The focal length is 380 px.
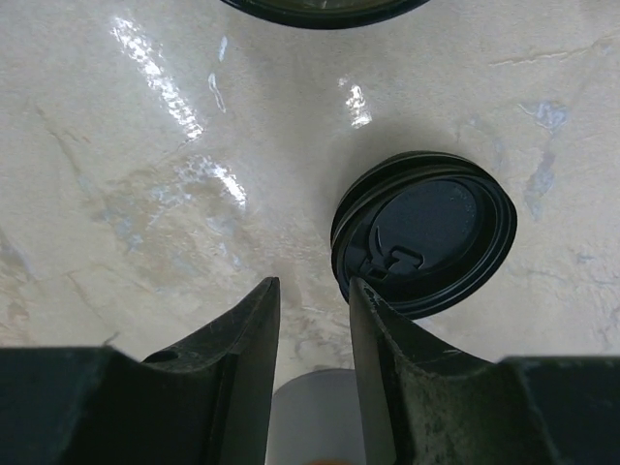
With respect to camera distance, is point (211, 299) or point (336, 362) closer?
point (211, 299)

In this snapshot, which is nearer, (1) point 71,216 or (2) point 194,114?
(2) point 194,114

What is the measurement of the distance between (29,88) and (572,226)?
0.294 meters

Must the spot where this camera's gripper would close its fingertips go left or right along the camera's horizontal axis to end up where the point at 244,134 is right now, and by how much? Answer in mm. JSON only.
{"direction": "left", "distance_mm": 34}

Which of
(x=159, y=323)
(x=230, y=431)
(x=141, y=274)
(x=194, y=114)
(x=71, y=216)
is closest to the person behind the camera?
(x=230, y=431)

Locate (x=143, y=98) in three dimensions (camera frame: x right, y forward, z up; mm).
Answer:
(-79, 171, 63)

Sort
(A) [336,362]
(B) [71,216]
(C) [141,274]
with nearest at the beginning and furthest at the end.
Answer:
1. (B) [71,216]
2. (C) [141,274]
3. (A) [336,362]

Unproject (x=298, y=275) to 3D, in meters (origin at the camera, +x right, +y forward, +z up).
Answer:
(-0.012, 0.234, -0.023)

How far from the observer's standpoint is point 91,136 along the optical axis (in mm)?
178

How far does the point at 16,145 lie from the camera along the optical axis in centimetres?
17.8

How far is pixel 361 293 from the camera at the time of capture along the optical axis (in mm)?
121

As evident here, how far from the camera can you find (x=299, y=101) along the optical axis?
0.177 meters

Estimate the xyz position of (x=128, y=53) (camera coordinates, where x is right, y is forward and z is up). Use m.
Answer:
(-0.081, 0.161, 0.079)

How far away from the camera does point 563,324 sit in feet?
0.915

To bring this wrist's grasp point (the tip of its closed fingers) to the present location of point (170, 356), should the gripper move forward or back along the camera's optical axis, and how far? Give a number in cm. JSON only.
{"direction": "back", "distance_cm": 7.6}

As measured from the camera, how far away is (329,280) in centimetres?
23.8

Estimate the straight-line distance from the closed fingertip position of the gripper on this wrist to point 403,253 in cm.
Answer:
6.9

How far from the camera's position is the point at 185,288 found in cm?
23.3

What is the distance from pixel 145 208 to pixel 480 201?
172mm

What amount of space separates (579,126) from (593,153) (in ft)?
0.067

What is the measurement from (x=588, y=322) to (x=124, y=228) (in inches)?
12.69

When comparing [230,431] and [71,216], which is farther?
[71,216]

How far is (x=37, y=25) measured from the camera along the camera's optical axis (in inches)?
6.00

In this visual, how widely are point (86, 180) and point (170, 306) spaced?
0.298 ft

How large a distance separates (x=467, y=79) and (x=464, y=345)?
191mm

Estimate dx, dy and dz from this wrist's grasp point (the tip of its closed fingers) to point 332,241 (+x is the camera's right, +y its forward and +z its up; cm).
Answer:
(0.9, 4.2, 1.6)

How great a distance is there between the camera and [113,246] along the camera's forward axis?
8.37 inches
